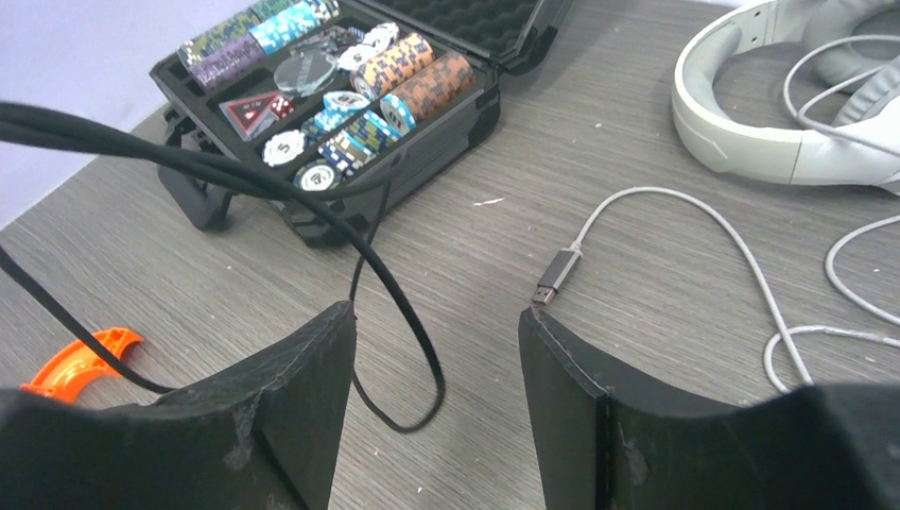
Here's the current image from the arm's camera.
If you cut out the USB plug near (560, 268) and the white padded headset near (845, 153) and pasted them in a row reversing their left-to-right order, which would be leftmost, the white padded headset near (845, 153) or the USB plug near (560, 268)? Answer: the white padded headset
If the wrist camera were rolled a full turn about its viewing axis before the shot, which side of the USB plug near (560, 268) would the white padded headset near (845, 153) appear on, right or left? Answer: right
